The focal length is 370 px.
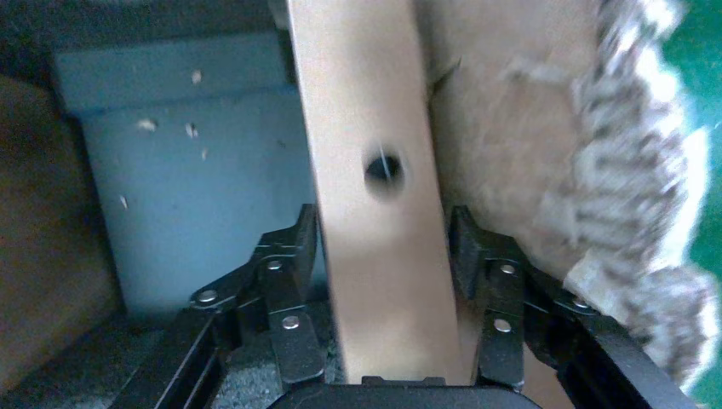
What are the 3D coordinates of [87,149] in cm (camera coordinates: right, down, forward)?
(-21.1, -4.5, 28.0)

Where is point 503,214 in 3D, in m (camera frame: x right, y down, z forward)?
(0.053, 0.002, 0.140)

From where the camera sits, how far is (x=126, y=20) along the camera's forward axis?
0.22 meters

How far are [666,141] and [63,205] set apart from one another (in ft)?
1.28

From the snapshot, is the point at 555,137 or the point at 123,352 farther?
the point at 123,352

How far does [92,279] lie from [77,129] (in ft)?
0.42

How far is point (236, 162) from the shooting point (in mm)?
298

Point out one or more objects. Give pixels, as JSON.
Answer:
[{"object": "box", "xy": [375, 212]}]

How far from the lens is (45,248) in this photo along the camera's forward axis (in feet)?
0.94

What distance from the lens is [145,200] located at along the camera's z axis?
0.959ft

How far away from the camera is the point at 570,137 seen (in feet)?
0.36

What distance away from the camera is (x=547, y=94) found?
114 millimetres

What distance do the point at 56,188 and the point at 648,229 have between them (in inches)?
15.20

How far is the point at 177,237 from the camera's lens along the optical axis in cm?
30.1

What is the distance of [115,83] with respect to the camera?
10.20 inches

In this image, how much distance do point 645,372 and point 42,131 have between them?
39.6 centimetres

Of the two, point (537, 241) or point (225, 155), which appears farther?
point (225, 155)
